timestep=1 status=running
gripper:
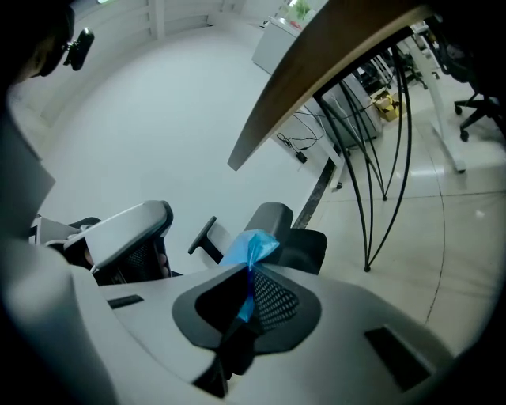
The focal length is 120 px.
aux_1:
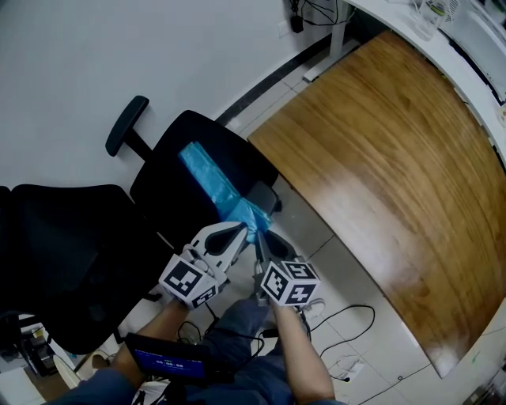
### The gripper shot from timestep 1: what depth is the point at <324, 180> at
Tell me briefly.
I'd say 1.033 m.

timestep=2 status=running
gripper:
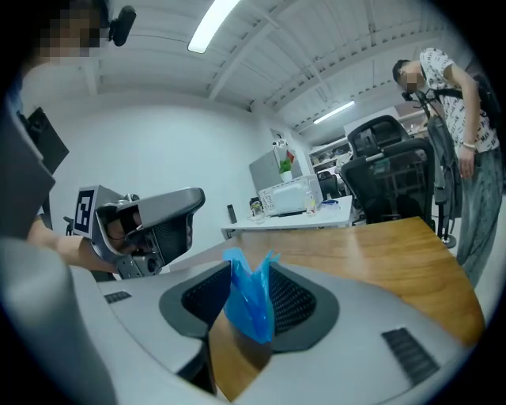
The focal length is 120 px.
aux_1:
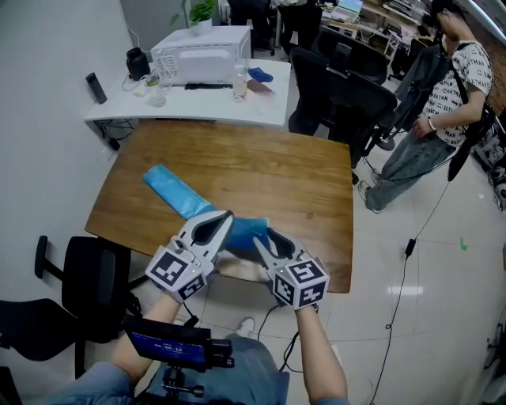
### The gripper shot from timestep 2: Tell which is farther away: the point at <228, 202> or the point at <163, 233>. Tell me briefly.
the point at <228, 202>

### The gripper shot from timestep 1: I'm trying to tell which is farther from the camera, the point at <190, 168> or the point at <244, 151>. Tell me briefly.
The more distant is the point at <190, 168>.

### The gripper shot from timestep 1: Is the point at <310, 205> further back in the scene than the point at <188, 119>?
yes

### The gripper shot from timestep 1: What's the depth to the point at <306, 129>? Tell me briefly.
Its depth is about 0.931 m.

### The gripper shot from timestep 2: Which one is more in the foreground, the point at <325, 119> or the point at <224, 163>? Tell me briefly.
The point at <224, 163> is closer.

